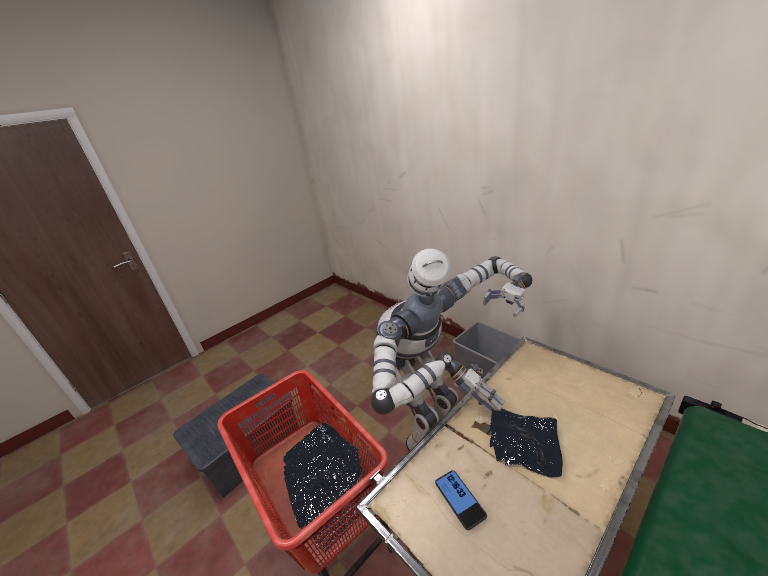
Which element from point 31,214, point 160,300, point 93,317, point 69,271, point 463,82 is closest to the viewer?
point 463,82

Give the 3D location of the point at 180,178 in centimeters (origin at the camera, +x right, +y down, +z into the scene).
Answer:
(-160.9, -86.6, 274.8)

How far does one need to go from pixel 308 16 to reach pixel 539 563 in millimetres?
3339

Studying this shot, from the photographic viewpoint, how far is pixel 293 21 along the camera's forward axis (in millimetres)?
2718

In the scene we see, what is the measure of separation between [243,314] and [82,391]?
1316 millimetres

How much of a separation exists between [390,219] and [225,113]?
5.243 ft

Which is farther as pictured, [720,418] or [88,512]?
[88,512]

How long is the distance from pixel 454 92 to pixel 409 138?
0.456 meters

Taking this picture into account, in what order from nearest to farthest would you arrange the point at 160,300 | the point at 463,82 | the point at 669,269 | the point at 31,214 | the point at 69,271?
the point at 669,269, the point at 463,82, the point at 31,214, the point at 69,271, the point at 160,300

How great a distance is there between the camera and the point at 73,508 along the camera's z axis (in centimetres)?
203.8

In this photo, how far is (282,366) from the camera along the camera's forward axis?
2.898 meters

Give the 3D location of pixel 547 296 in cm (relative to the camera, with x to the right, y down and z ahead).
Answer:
(100.4, 5.2, 213.5)

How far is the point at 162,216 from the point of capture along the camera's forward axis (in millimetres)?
2735

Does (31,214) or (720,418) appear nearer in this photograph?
(720,418)

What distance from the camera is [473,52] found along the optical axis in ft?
6.011

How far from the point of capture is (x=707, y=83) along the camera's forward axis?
1277mm

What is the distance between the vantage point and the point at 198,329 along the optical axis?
316.6 cm

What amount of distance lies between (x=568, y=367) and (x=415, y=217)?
5.249 feet

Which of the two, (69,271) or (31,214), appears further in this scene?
(69,271)

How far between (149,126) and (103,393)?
211.1 centimetres

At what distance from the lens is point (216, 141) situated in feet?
9.351

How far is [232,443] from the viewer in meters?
1.365

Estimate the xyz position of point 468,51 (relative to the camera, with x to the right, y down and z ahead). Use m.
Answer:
(0.449, -1.258, 1.849)
